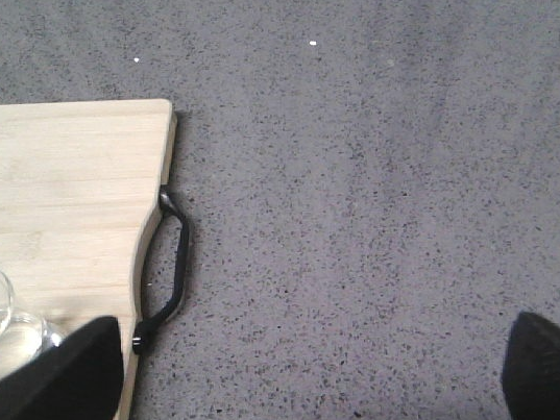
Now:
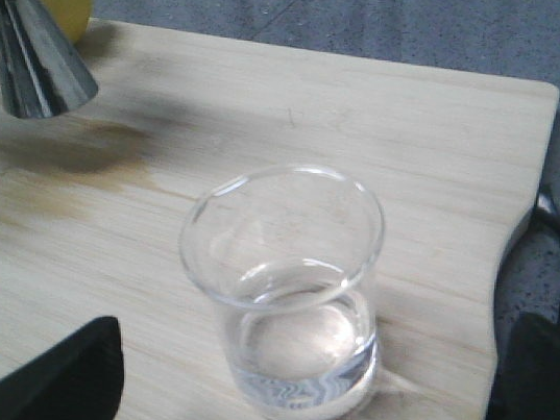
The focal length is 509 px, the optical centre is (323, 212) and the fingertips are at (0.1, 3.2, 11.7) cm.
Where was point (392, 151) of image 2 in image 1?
[57, 190]
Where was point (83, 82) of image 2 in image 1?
out of view
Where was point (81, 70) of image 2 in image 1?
out of view
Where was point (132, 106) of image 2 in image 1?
out of view
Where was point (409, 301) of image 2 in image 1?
[81, 301]
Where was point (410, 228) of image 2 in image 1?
[77, 249]
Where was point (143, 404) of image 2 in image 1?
out of view
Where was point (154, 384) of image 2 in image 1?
out of view
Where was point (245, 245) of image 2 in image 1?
out of view
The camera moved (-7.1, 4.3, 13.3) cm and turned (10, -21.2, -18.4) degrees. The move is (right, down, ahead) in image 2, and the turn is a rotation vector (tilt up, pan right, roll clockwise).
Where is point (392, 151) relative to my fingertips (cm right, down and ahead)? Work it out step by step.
Same point in image 1: (57, 190)
Lens distortion: small
With the camera's turn undone = (57, 190) rotated by (-10, 21.2, 18.4) degrees = (268, 230)
Shift in x = 268 - 392 = -124 px
Pixels from centre = 268 - 323 = -55 px
Depth = (focal length * move right - pixels from centre * move ahead) / shift = (509 * (-7.1) - (-55) * 13.3) / (-124) = (-3613.9 - (-731.5)) / (-124) = -2882.4 / (-124) = 23.2 cm
Right of the camera = (x - centre x) * depth / focal length = (392 - 323) * 23.2 / 509 = 3.1 cm
Down from the camera = (y - centre y) * depth / focal length = (151 - 212) * 23.2 / 509 = -2.8 cm
Offset = (right, down, depth) - fingertips = (3.1, -2.8, 23.2) - (0.1, 3.2, 11.7) = (3.0, -6.0, 11.5) cm
Between the fingers? no
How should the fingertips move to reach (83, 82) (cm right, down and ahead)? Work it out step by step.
Same point in image 1: out of view, so can't triangulate
Depth ~ 22.9 cm
Right of the camera = (x - centre x) * depth / focal length = (83 - 323) * 22.9 / 509 = -10.8 cm
Down from the camera = (y - centre y) * depth / focal length = (82 - 212) * 22.9 / 509 = -5.8 cm
Offset = (right, down, depth) - fingertips = (-10.8, -5.8, 22.9) - (0.1, 3.2, 11.7) = (-10.9, -9.0, 11.2) cm
Between the fingers? no
